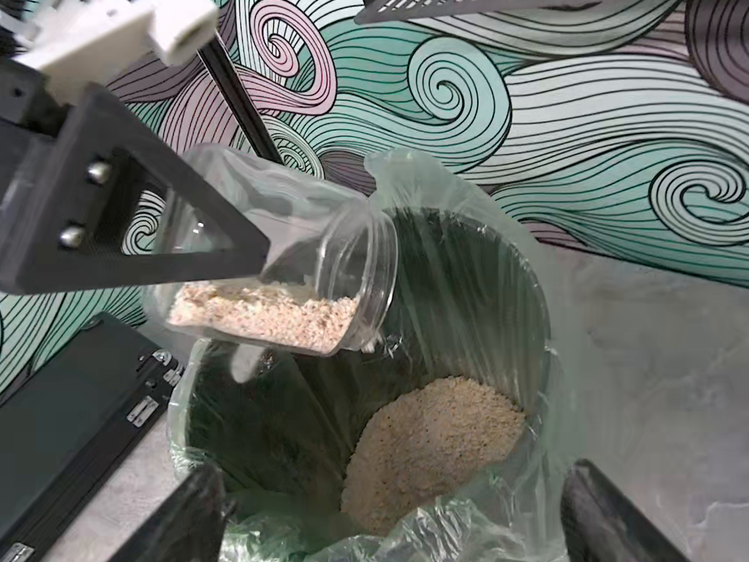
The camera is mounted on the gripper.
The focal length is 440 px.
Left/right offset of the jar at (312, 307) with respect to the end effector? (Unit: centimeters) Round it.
For the jar: 3 centimetres to the left.

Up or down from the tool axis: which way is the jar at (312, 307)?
Shift down.

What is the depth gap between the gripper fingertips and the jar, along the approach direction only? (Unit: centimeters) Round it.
Looks like 10 centimetres.

